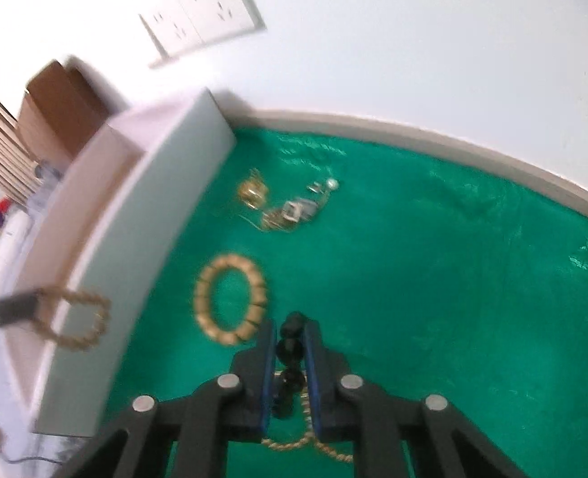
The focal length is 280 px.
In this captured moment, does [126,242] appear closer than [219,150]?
Yes

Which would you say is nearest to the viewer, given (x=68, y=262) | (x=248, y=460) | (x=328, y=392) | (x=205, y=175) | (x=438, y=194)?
(x=328, y=392)

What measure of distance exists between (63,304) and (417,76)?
407mm

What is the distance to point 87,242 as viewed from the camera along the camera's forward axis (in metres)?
0.41

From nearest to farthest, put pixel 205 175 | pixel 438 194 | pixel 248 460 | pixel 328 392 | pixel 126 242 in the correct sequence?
pixel 328 392 < pixel 248 460 < pixel 438 194 < pixel 126 242 < pixel 205 175

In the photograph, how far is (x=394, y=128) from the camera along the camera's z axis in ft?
0.85

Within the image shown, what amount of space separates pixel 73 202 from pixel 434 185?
1.964 ft

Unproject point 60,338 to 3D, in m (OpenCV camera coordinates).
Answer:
(-0.240, 0.098, 0.194)

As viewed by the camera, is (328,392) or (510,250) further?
(510,250)

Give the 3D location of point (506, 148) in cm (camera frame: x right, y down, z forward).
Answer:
(20.6, -9.1, 20.0)

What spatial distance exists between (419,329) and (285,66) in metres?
0.29

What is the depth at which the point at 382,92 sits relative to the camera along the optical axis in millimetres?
237

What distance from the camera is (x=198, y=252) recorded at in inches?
12.29

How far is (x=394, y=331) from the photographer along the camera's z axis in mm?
209

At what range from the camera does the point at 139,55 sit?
1.032 feet

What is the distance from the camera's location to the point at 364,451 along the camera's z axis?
49 millimetres

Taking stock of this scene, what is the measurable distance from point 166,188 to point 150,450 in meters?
0.30

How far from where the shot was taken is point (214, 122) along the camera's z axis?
347mm

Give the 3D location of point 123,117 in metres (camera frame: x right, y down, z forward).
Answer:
(-0.317, -0.234, 0.413)

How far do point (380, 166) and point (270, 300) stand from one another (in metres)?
0.18

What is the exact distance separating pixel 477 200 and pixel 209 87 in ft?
1.20

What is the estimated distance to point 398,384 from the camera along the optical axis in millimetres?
187

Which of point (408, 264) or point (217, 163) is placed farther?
point (217, 163)
